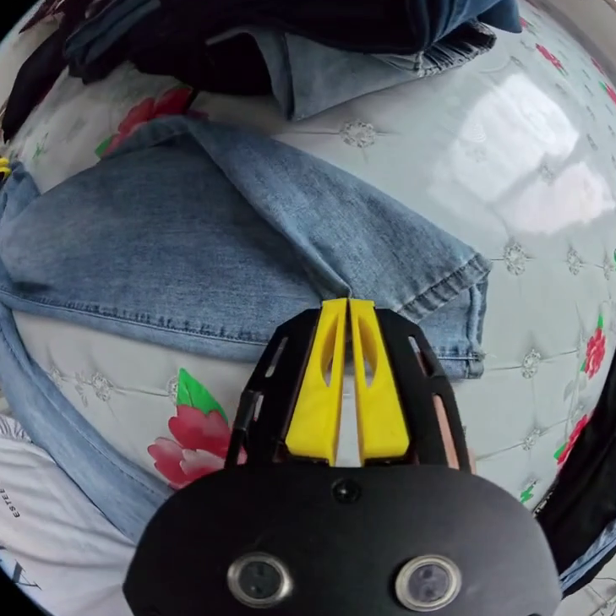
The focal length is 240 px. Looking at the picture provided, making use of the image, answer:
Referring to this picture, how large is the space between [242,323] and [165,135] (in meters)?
0.183

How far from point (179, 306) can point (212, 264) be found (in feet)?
0.134

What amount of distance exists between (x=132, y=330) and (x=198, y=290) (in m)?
0.075

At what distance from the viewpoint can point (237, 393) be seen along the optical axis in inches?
6.87

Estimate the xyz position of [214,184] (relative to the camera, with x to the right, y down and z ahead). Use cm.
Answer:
(-7.5, -9.4, 16.4)

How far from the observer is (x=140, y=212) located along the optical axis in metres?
0.169

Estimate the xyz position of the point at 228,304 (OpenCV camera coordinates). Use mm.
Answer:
(-57, -2, 165)

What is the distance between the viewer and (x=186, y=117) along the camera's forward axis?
0.154m

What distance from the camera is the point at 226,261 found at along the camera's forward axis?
0.166 meters

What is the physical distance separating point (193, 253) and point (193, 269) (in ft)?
0.037

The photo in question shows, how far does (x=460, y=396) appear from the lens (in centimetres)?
16.5

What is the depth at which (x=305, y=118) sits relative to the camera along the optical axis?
0.532 ft

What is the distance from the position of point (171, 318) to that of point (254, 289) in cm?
7.1

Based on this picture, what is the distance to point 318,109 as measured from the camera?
144 mm

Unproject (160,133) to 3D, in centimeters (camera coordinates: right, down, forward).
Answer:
(-13.8, -15.4, 15.8)

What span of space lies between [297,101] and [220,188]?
0.085 m

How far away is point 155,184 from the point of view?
0.546 feet

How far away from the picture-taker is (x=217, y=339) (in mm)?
164
